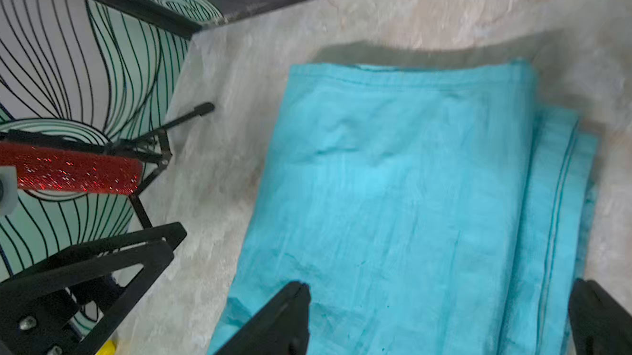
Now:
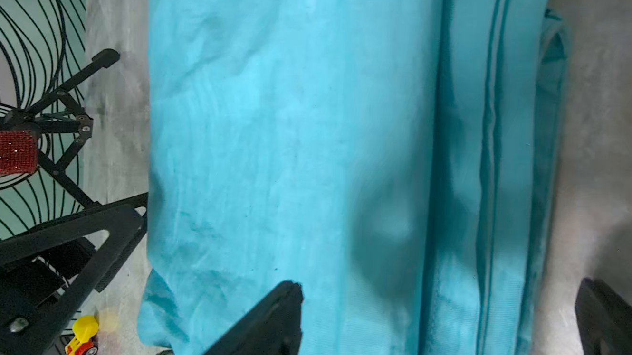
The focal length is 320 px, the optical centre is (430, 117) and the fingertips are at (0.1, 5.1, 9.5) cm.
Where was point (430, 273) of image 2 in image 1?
[503, 322]
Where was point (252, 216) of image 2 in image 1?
[364, 265]
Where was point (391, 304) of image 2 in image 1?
[484, 336]
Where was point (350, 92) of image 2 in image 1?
[466, 198]
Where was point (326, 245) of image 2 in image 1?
[431, 293]
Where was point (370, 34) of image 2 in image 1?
[485, 170]
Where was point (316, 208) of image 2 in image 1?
[425, 267]
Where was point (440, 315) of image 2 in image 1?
[506, 352]
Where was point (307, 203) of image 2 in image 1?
[419, 263]
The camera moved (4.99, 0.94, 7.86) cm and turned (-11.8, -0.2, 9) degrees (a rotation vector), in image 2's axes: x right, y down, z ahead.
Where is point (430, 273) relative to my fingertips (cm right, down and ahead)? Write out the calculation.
In image 1: (503, 322)
Lens distortion: small
Without the rotation = (503, 322) rotated by (11.8, 0.2, -9) degrees = (520, 227)
Shift in x = 520 − 430 = 90 px
Pixels from centre = 520 − 430 = 90 px
Depth = (focal length × move right − pixels from centre × move ahead) / shift = (320 × 4.99 − 90 × 7.86) / 90 = (1596.8 − 707.4) / 90 = 889.4 / 90 = 9.9 cm
Right of the camera ≈ 0.0 cm
Down from the camera ≈ 4.5 cm
From the fingertips = (right, down, depth) − fingertips = (0.0, 4.5, 9.9) − (0.1, 5.1, 9.5) = (-0.1, -0.6, 0.4) cm
Would closing now pinch that exact spot? maybe
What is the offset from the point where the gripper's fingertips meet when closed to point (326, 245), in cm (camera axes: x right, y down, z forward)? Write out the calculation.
In image 1: (431, 293)
Lens distortion: small
Without the rotation = (431, 293) rotated by (11.8, 0.2, -9) degrees = (452, 213)
Shift in x = 452 − 326 = 126 px
Pixels from centre = 452 − 430 = 22 px
Depth = (focal length × move right − pixels from centre × move ahead) / shift = (320 × 4.99 − 22 × 7.86) / 126 = (1596.8 − 172.92) / 126 = 1423.88 / 126 = 11.3 cm
Right of the camera ≈ -3.7 cm
Down from the camera ≈ 4.2 cm
From the fingertips = (right, down, depth) − fingertips = (-3.7, 4.2, 11.3) − (0.1, 5.1, 9.5) = (-3.8, -0.9, 1.8) cm
Would closing now pinch that exact spot? no
